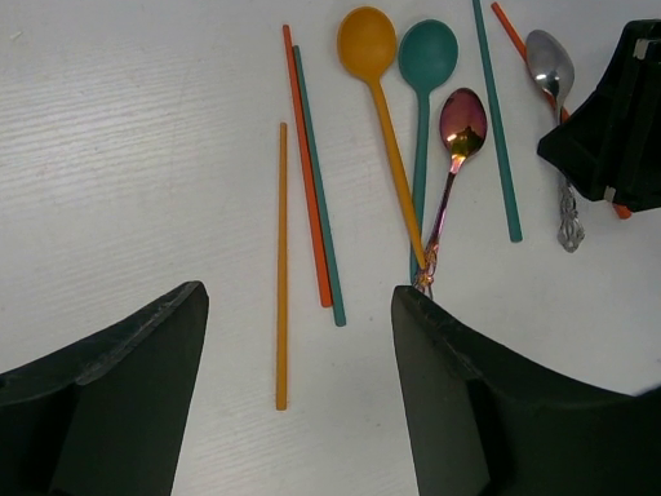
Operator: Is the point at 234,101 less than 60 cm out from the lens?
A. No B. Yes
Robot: B. Yes
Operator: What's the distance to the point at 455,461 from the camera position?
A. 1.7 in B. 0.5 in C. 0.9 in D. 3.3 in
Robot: D. 3.3 in
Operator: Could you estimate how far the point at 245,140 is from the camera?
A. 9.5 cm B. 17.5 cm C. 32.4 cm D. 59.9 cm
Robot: C. 32.4 cm
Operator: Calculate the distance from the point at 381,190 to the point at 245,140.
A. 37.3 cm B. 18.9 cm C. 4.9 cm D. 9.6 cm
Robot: D. 9.6 cm
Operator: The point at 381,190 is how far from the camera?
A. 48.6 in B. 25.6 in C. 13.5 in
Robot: C. 13.5 in
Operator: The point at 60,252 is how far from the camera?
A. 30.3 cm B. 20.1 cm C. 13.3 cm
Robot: A. 30.3 cm
